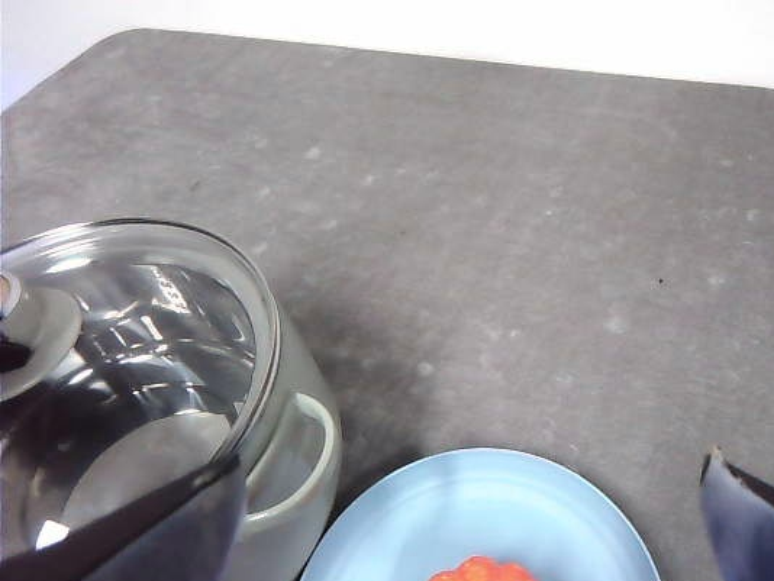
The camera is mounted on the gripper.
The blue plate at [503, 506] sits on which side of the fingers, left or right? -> right
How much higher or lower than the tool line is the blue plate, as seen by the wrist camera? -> down 6.5 inches
